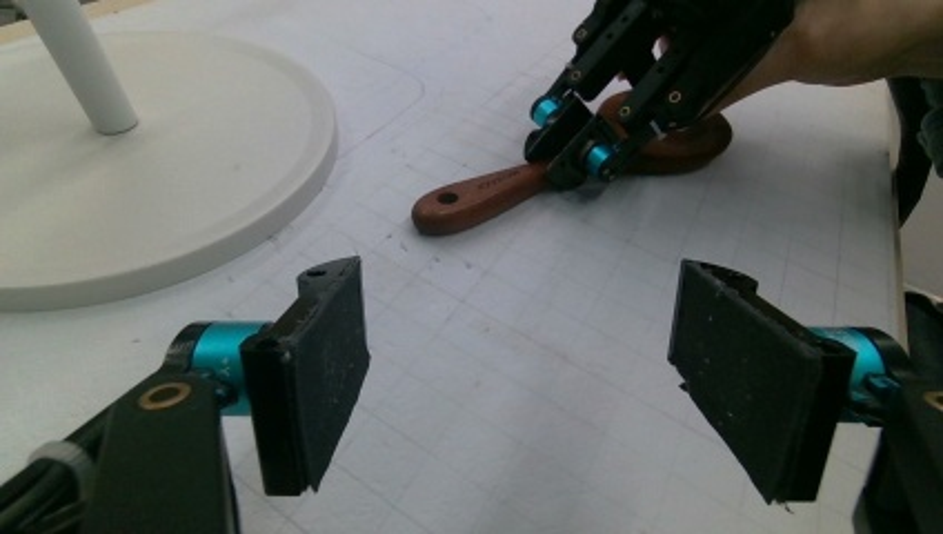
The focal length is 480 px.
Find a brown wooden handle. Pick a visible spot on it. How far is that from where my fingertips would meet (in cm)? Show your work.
Where the fingertips would meet: at (512, 298), depth ~ 11.4 cm
Brown wooden handle: at (465, 203), depth ~ 22.2 cm
Forward = object depth - fingertip depth = 22.2 - 11.4 = 10.8 cm
Right of the fingertips ~ -1.2 cm
Down from the fingertips ~ -3.6 cm
Distance = sqrt(forward**2 + right**2 + down**2) = sqrt(10.8**2 + (-1.2)**2 + (-3.6)**2) = 11.4 cm
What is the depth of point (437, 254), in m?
0.22
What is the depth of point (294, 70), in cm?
28.7
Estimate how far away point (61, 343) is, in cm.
17.0
